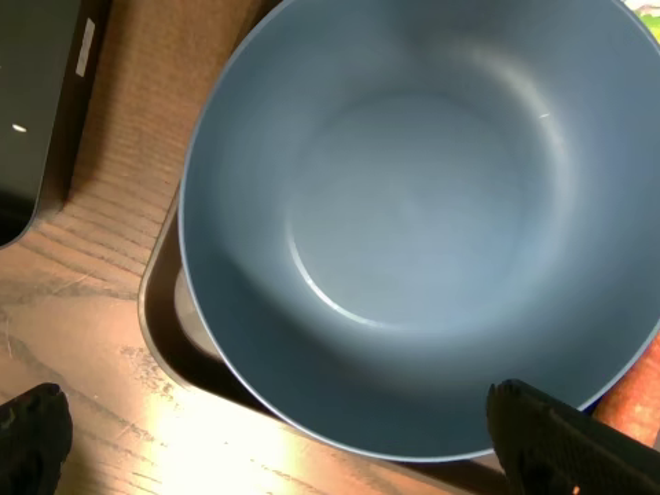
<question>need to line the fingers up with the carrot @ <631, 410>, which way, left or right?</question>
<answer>right</answer>
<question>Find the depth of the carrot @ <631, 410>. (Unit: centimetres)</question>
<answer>21.5</answer>
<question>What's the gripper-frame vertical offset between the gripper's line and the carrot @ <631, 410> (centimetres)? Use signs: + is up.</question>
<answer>-9.3</answer>
